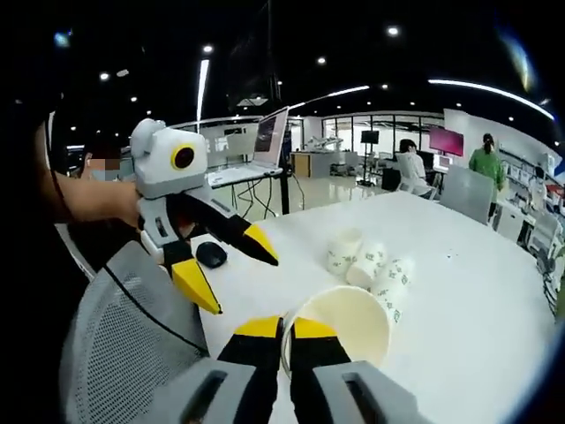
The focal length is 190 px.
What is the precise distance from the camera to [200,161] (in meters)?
0.171

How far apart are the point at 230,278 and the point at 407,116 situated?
5.785 m

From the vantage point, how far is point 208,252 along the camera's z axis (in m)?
0.425

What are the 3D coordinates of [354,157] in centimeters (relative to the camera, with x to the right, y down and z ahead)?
(193.2, -190.8, 459.4)

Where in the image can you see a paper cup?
(346,322)

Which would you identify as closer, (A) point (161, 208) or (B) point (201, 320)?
(A) point (161, 208)

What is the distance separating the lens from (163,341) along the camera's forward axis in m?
0.166

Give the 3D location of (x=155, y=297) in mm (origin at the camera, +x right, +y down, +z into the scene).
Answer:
(-183, 100, 207)

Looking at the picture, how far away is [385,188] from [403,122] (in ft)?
7.496

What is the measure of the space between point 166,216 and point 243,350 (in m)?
0.139

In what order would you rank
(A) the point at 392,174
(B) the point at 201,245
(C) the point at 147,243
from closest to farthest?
1. (C) the point at 147,243
2. (B) the point at 201,245
3. (A) the point at 392,174

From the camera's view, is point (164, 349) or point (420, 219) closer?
point (164, 349)

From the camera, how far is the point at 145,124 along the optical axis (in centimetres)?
12.5

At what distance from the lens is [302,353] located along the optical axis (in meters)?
0.067

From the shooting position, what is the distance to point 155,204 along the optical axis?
15.0 centimetres

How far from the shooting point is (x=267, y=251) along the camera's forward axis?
0.613ft

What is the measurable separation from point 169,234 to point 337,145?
5.353 meters

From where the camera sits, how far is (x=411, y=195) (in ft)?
3.072
